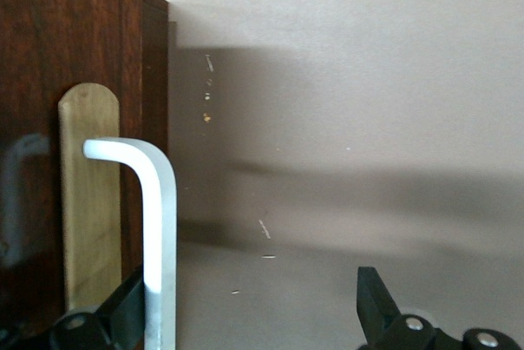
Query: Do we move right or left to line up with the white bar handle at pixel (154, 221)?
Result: left
